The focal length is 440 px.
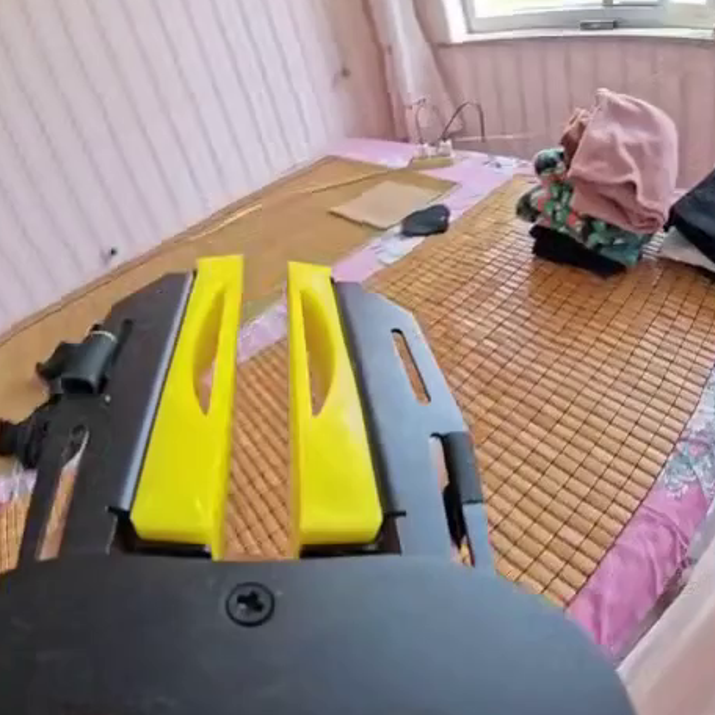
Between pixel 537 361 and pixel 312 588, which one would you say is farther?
pixel 537 361

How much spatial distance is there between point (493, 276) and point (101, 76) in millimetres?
1557

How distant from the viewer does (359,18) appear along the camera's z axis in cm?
179.9

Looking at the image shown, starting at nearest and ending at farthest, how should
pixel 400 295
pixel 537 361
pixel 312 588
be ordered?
pixel 312 588 < pixel 537 361 < pixel 400 295

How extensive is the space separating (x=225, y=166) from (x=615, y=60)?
1687 mm

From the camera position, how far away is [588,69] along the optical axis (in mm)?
1385

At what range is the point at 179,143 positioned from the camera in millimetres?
1572

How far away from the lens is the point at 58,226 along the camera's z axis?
1.387 meters

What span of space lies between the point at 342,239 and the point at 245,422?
664mm

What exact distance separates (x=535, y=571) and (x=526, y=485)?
0.428ft

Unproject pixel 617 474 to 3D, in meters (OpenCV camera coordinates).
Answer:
(0.385, 0.184, 0.606)

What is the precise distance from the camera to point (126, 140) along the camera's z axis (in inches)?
55.94

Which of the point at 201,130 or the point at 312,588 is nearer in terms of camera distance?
the point at 312,588

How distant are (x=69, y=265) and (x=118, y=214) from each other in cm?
29.6

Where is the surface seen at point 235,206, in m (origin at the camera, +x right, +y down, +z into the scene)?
(-0.479, -0.599, 1.639)

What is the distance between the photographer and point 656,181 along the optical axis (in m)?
0.786

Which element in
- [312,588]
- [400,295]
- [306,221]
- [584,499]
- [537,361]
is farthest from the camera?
[306,221]

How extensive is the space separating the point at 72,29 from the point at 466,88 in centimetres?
178.9

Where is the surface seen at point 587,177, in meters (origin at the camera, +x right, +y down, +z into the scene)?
(0.497, -0.343, 0.821)

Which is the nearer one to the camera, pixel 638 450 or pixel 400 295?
pixel 638 450

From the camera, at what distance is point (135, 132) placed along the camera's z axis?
1430 mm

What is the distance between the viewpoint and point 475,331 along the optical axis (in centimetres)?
88.2

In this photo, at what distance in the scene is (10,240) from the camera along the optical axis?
1.269 meters
